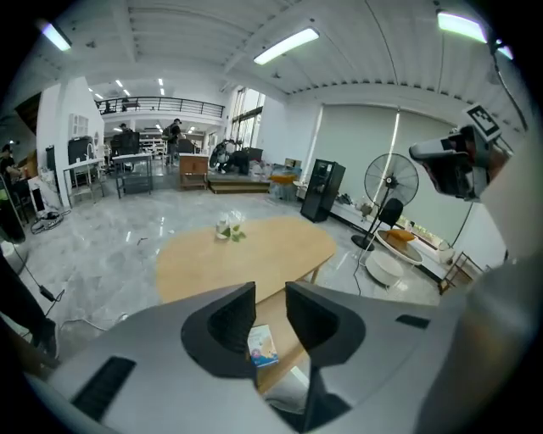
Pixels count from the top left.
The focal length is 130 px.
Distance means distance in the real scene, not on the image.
Between the spot at (305, 169) and the spot at (284, 115), the distance is 1.90 m.
In this image, the depth of the spot at (333, 153) is roughly 2.65 m.
How much farther the spot at (284, 115) is than the spot at (162, 197) from the camera: 1.25 m.
